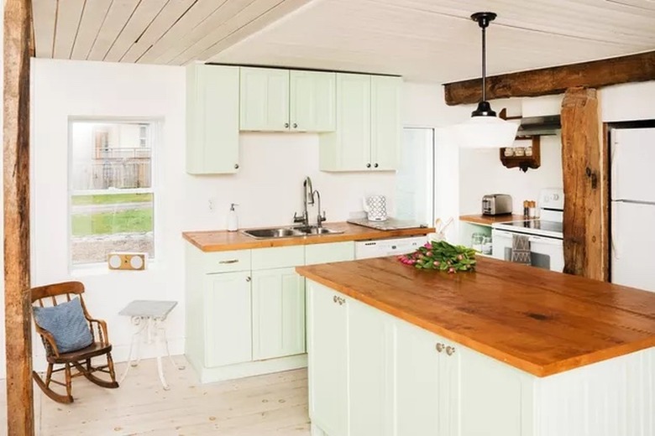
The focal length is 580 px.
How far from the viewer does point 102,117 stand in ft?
14.4

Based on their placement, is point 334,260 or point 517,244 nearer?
point 334,260

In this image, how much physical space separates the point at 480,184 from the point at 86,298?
394 centimetres

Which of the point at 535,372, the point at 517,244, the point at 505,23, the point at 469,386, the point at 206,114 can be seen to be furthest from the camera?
the point at 517,244

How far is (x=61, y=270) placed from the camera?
4.28 metres

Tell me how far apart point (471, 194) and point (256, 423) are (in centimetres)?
352

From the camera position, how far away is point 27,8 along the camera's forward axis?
239 centimetres

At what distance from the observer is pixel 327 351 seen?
3.04 meters

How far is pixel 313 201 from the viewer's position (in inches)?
197

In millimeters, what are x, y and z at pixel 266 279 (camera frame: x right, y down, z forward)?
(-442, 448, 4195)

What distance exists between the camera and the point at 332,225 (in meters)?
5.05

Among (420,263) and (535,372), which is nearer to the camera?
(535,372)

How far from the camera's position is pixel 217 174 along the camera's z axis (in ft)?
15.2

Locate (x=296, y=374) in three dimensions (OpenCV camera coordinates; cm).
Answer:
(-23, 116, 428)

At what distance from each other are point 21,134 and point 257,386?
2.36m

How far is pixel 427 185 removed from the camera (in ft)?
19.9

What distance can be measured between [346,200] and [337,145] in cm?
60

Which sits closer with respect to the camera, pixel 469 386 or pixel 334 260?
pixel 469 386

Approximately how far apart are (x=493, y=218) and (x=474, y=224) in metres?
0.25

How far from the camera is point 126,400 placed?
3771 millimetres

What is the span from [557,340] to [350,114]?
10.6ft

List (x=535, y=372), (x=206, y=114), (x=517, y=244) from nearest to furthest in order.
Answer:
(x=535, y=372), (x=206, y=114), (x=517, y=244)

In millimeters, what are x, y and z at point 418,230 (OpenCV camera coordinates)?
(746, 100, 4730)
